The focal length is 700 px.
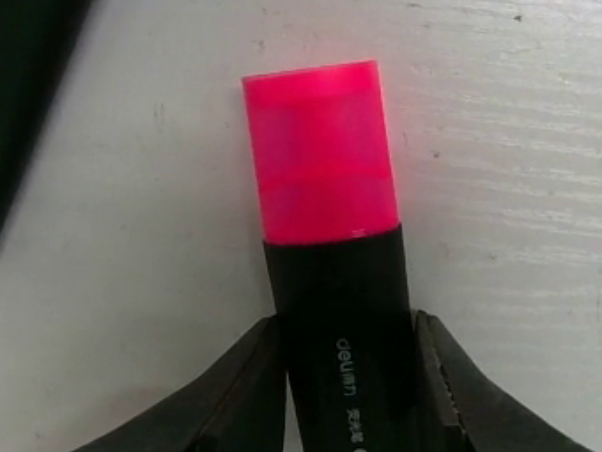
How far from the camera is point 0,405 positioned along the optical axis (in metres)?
0.171

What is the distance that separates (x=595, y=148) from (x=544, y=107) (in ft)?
0.043

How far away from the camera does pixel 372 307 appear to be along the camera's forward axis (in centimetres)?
13.3

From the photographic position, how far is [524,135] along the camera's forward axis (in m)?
0.137

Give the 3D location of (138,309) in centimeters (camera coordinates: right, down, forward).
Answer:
(-3.5, 1.9, 15.9)

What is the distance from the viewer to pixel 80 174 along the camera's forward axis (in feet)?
0.508

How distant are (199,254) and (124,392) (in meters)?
0.038

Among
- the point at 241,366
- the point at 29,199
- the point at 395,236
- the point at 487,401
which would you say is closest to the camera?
the point at 487,401

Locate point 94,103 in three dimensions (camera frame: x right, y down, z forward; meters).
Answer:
(-0.042, -0.025, 0.151)

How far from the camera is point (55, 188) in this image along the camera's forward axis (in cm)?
15.7

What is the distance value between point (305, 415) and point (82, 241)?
0.062m

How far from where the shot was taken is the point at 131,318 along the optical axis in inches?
6.30

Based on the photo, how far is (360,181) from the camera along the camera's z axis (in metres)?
0.129

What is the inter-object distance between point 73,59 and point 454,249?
8.8 cm

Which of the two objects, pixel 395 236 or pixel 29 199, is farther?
pixel 29 199

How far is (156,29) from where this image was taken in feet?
0.477

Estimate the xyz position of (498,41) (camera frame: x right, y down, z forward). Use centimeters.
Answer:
(3.9, -3.6, 13.4)

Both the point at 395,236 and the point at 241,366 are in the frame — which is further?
the point at 395,236

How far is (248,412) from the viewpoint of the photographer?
3.69 inches

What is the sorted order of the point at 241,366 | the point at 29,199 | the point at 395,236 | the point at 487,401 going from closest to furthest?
the point at 487,401
the point at 241,366
the point at 395,236
the point at 29,199

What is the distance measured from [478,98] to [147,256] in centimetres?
7.8

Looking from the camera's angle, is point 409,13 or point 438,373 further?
point 409,13

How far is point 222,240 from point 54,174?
3.9 cm
